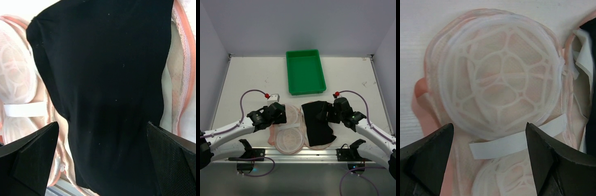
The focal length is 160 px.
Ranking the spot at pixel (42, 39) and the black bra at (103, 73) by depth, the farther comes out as the spot at pixel (42, 39).
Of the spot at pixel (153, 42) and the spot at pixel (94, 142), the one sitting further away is the spot at pixel (94, 142).
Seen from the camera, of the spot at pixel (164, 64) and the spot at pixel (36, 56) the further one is the spot at pixel (36, 56).
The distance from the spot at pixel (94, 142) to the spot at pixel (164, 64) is 0.12 metres.
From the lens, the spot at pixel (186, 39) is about 0.15 metres away.
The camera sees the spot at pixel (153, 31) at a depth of 0.15 metres.
